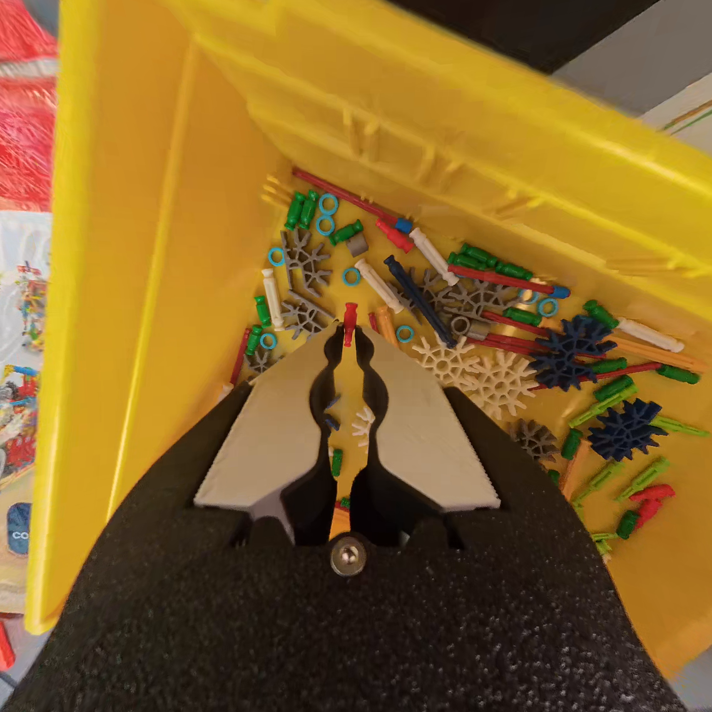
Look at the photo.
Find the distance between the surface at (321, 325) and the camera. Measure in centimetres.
17.1 cm.
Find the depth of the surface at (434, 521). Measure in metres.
0.061 m.
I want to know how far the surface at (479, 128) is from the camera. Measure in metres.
0.065 m.
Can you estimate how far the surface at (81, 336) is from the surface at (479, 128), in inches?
4.3 in.
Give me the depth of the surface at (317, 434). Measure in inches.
3.1 in.
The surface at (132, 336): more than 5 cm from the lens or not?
Yes.
